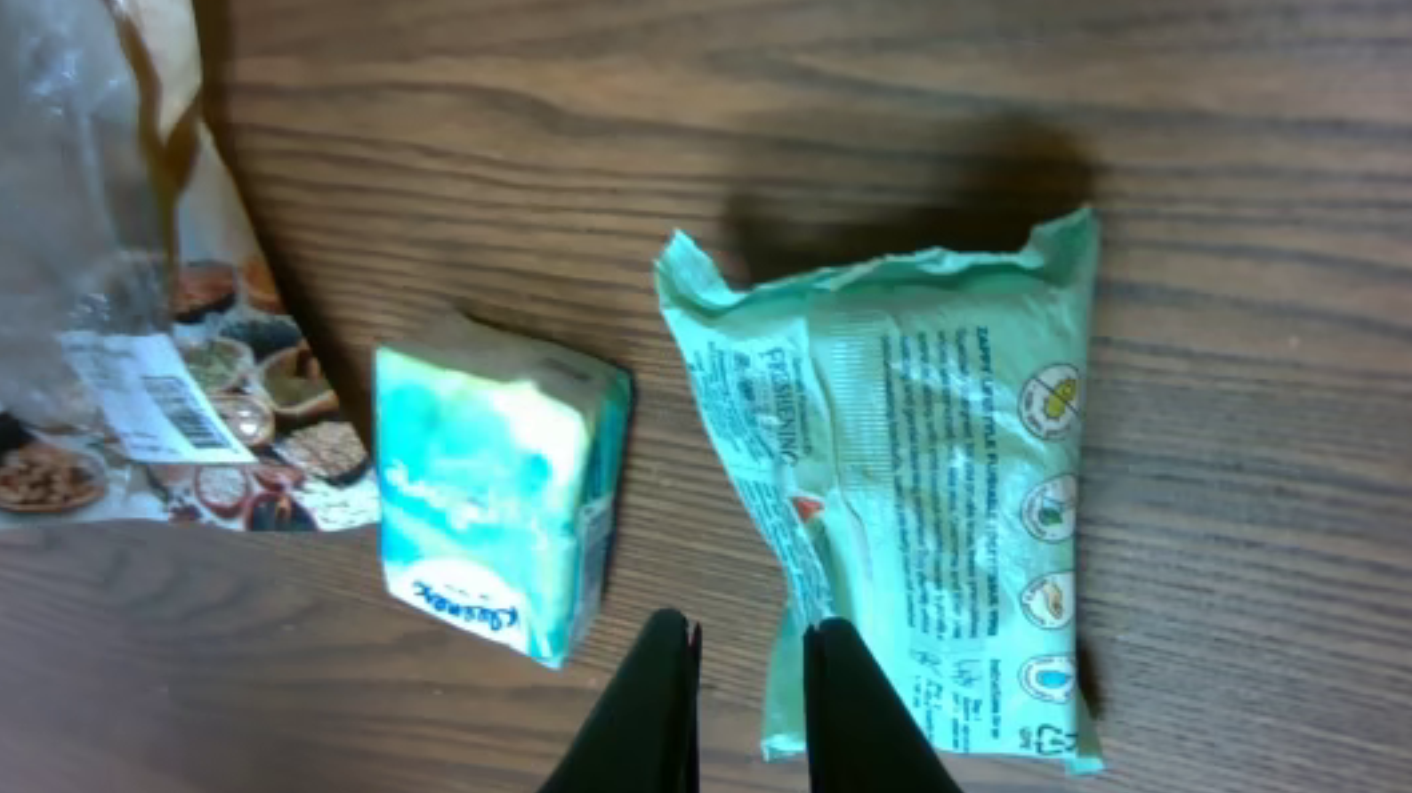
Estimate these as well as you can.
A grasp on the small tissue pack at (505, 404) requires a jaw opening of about 54 mm.
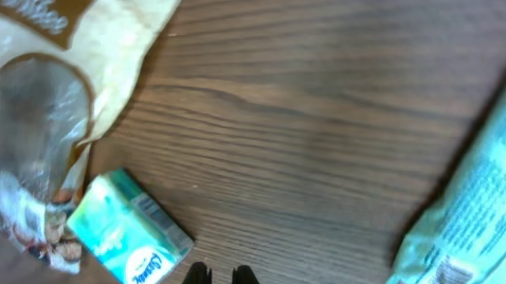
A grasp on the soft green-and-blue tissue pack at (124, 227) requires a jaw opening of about 75 mm.
